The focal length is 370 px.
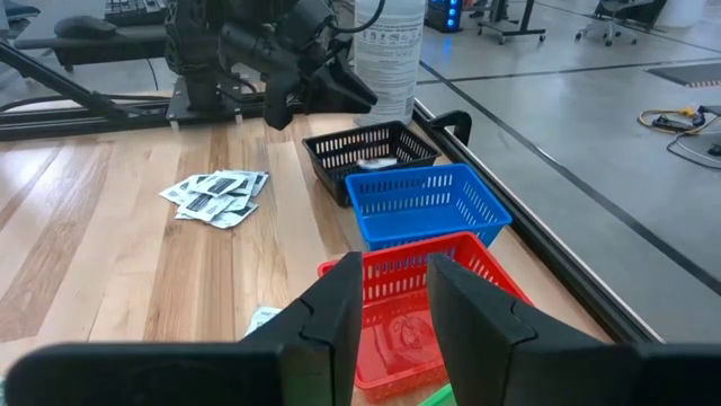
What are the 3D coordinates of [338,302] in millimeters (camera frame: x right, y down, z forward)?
(-4, 20, 73)

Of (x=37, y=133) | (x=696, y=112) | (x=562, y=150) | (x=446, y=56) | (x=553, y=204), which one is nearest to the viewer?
(x=37, y=133)

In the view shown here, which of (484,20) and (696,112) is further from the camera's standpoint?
(484,20)

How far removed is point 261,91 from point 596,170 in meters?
2.050

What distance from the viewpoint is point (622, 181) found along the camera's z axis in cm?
199.7

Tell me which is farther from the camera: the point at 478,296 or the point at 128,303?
the point at 128,303

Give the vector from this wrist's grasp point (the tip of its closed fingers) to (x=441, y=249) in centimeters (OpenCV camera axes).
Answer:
(6.5, 2.5, 23.5)

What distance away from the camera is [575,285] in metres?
0.354

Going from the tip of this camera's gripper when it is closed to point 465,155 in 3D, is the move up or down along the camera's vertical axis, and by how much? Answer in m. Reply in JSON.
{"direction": "up", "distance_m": 0.090}

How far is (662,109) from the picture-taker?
2732mm

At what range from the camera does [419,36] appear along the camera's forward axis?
56.6 cm

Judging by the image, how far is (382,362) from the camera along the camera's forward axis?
0.301 m

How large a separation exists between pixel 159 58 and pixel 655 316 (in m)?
1.774

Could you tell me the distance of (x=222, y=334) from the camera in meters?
0.318

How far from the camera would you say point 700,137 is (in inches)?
94.61

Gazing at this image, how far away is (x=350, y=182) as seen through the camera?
0.416 metres

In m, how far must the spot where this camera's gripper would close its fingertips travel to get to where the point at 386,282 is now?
0.238

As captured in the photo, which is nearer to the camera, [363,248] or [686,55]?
[363,248]

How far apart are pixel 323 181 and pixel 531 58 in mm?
3940

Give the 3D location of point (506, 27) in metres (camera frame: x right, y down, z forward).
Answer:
(1.686, -2.031, 4.204)

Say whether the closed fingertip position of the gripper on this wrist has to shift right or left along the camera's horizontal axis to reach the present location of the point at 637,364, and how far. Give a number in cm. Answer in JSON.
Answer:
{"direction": "right", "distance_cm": 1.6}

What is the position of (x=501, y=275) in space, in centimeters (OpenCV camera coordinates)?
(11.9, 6.1, 30.6)

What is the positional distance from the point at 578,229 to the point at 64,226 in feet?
6.034

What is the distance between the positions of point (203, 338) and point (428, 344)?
0.195 m

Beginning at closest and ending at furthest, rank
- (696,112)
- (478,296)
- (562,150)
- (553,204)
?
(478,296) < (553,204) < (562,150) < (696,112)

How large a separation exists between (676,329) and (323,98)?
1.525m

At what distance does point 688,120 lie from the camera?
2548 millimetres
